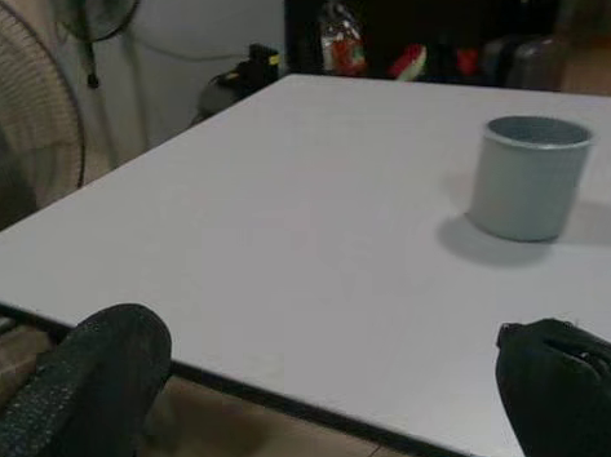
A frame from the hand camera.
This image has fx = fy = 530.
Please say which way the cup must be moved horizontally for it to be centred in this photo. Left
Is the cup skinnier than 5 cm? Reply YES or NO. NO
